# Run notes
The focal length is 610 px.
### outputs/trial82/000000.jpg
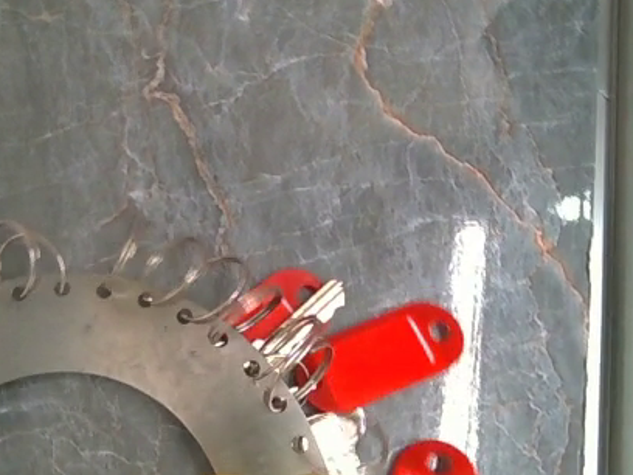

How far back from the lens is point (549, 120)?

20.6cm

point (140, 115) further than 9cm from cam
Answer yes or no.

yes

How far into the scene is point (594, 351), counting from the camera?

18.5cm

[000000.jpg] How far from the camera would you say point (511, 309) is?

18.4cm

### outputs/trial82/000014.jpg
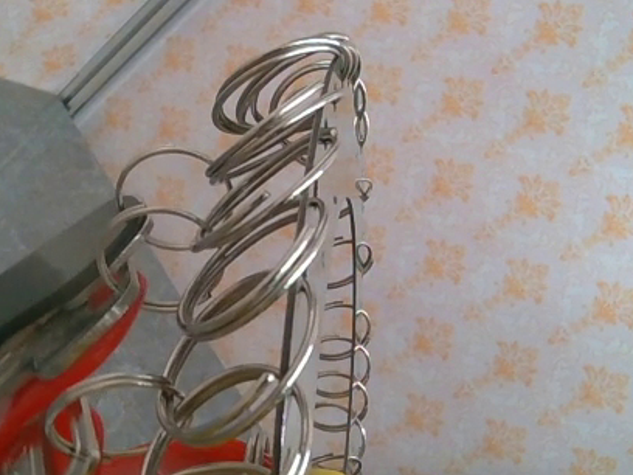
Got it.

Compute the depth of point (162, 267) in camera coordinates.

75.7cm

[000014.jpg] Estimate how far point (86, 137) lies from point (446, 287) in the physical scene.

55.0cm

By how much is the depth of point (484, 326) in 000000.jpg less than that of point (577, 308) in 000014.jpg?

51.5cm

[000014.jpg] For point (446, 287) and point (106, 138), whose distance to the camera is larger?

point (106, 138)

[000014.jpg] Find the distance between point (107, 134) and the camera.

86.7cm

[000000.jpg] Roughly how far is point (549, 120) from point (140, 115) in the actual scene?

13.0cm

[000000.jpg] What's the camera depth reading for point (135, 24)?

19.4cm

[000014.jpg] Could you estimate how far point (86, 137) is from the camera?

87.7cm

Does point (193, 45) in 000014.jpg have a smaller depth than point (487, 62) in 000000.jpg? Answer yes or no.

no

